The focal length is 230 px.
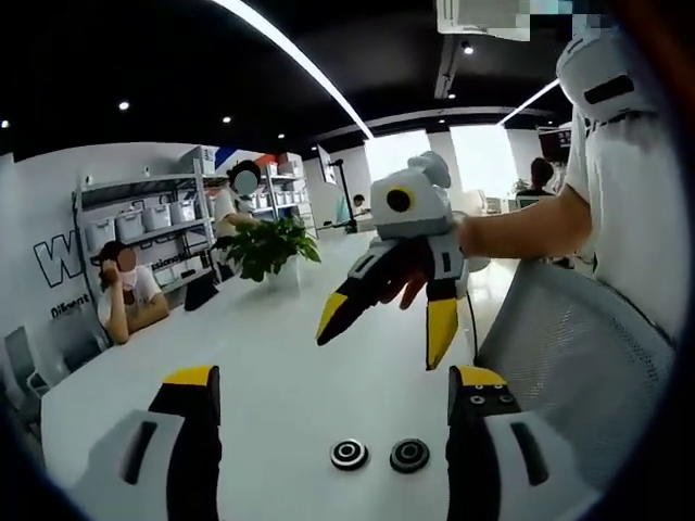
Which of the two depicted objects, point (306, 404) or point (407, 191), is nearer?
point (407, 191)

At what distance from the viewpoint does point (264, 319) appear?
0.657 metres

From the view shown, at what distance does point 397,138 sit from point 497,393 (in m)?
6.106

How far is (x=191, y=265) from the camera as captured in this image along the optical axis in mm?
2314

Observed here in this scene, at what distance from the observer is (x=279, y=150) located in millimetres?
4606

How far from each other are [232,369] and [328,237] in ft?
5.833

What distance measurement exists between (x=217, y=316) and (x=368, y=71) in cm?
405.5

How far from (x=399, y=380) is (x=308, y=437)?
16.7cm

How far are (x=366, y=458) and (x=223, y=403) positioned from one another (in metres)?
0.277

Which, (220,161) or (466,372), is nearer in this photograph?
(466,372)

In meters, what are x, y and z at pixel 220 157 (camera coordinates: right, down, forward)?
(-1.991, -1.744, 3.058)

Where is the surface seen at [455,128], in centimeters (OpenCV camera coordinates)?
(281.3, -343.1, 452.4)

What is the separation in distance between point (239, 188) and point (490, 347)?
5.704 feet

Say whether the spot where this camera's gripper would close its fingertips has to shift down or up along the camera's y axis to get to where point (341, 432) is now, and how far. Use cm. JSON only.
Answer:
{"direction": "down", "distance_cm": 16.6}

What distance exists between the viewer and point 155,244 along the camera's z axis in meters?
2.082

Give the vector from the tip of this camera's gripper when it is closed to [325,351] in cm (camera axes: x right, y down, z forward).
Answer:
(-4.1, 12.0, 33.7)

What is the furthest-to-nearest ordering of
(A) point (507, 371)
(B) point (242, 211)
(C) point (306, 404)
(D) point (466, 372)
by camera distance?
(B) point (242, 211), (C) point (306, 404), (A) point (507, 371), (D) point (466, 372)

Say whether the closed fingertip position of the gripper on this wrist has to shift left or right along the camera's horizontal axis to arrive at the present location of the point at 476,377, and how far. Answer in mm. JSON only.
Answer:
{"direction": "right", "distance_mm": 58}

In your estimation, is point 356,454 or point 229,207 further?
point 229,207

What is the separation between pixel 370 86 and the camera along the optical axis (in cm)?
329.3

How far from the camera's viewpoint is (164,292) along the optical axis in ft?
5.605

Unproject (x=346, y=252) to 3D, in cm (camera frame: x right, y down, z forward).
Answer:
(2.0, -7.5, 134.9)

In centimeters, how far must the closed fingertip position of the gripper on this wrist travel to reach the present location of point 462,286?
11.2

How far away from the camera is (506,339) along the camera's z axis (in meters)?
0.262

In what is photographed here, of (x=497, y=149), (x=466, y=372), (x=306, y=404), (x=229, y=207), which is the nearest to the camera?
(x=466, y=372)

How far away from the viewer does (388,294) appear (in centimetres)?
23.5

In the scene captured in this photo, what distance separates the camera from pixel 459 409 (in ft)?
0.225
